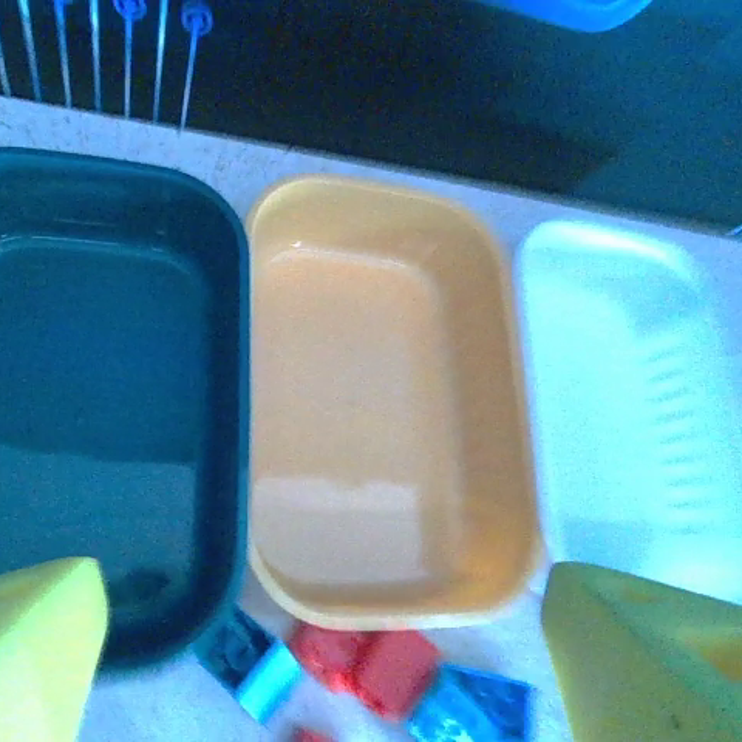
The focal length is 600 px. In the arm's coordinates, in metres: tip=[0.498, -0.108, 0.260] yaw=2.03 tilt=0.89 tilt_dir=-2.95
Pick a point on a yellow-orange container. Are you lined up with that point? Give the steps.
Yellow-orange container: pixel (394, 506)
Where the gripper would land, going straight down: (175, 600)
Error right in the image ≈ 0.125 m
Error up in the image ≈ 0.055 m
Image right, in the arm's axes = (cos(yaw), sin(yaw)) = (cos(2.03), sin(2.03)) = (-0.443, 0.896)
Image up, in the arm's axes = (-sin(yaw), cos(yaw)) = (-0.896, -0.443)
Move = error right × image right + error up × image up = 0.125 × (-0.443, 0.896) + 0.055 × (-0.896, -0.443) = (-0.105, 0.088) m
Target = tip + move = (0.498, -0.108) + (-0.105, 0.088) = (0.393, -0.020) m
Length of the move = √((-0.105)² + 0.088²) = 0.137 m
Lined up (within 0.02 m)? 0.137 ≥ 0.02, so no
